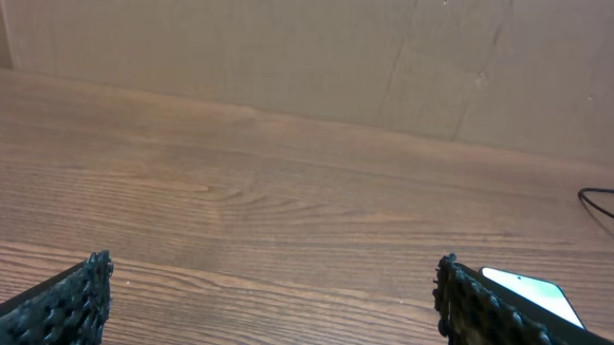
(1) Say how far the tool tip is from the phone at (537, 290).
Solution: around 34.6 cm
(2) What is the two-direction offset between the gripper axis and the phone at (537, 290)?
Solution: right: 24.6 cm / down: 18.3 cm
